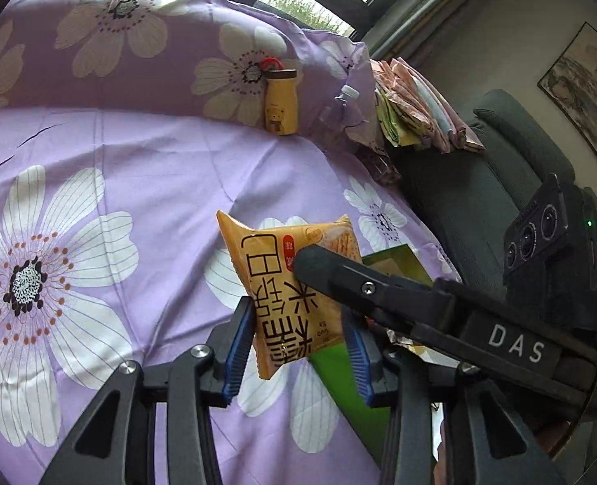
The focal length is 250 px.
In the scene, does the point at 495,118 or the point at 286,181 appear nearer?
the point at 286,181

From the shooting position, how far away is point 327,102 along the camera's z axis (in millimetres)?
509

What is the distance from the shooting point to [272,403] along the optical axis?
185 mm

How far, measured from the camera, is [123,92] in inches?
11.19

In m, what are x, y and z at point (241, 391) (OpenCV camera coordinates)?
(-0.048, 0.123, 0.181)

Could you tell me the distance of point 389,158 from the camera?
29.38 inches

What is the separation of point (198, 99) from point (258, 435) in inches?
19.78

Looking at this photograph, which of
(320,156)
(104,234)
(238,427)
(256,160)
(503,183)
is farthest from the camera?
(503,183)

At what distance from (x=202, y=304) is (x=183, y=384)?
163 millimetres

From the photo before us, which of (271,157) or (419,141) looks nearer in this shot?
(271,157)

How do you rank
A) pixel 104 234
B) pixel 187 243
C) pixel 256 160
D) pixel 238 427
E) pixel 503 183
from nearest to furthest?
pixel 238 427
pixel 104 234
pixel 187 243
pixel 256 160
pixel 503 183

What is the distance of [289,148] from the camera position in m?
0.46

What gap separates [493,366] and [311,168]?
44.7 centimetres

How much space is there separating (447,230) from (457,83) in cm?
87.1

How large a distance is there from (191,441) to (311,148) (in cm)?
52.3

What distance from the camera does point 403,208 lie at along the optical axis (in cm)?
66.1

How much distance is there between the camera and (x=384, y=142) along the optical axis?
0.69 meters

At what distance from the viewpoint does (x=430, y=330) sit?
0.183ft

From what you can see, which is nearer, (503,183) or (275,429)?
(275,429)

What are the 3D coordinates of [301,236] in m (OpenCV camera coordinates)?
(0.001, -0.003, 0.125)

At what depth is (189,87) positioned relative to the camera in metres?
0.36

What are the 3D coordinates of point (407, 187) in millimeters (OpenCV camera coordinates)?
(366, -184, 778)

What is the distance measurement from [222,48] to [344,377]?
0.53m
